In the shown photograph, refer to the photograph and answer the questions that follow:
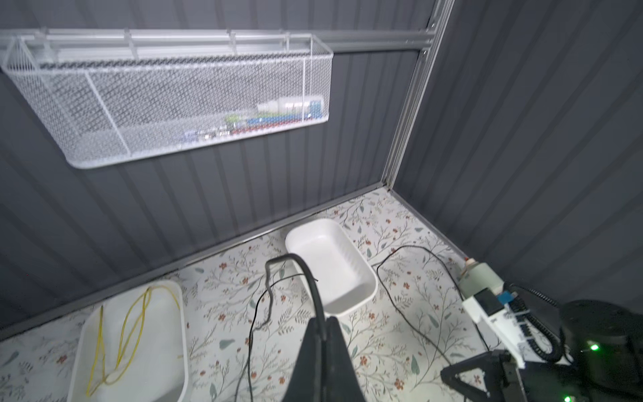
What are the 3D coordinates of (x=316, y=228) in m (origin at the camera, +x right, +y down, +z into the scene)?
(-0.016, 0.074, 0.649)

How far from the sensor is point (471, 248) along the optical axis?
701 millimetres

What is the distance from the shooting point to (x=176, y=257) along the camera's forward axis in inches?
24.11

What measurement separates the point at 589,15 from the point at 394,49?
34.2 cm

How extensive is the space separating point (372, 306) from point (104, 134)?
569mm

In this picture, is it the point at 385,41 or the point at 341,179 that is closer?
the point at 385,41

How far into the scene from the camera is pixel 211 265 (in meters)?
0.590

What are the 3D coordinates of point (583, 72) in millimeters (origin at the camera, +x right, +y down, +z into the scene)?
(475, -219, 409)

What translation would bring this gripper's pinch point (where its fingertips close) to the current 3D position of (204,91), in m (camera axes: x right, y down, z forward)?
(-0.158, -0.191, 0.212)

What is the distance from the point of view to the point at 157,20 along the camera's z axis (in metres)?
0.336

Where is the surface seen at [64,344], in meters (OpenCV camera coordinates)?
(-0.513, 0.265, 0.448)

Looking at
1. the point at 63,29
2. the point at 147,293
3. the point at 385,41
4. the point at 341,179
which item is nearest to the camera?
the point at 63,29

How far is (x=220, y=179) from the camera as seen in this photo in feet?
1.791

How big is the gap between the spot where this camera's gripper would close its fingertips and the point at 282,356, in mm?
450

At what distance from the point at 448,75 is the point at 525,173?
11.92 inches

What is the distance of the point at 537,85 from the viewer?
0.467 metres

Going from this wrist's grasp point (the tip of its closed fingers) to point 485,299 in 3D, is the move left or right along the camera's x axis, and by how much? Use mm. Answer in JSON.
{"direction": "right", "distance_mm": 238}

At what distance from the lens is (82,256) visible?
480 mm

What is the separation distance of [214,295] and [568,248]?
81.1cm

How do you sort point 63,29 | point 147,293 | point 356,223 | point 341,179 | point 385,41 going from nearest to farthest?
point 63,29
point 147,293
point 385,41
point 356,223
point 341,179

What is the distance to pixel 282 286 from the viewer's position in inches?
22.26

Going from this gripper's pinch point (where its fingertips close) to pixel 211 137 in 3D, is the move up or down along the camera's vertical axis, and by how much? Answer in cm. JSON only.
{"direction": "up", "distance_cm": 14.2}

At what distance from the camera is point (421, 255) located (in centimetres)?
66.1

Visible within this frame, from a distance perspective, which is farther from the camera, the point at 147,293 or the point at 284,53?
the point at 147,293

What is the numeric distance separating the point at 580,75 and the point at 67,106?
0.781 metres

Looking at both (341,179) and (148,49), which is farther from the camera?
(341,179)

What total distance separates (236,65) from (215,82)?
0.118 ft
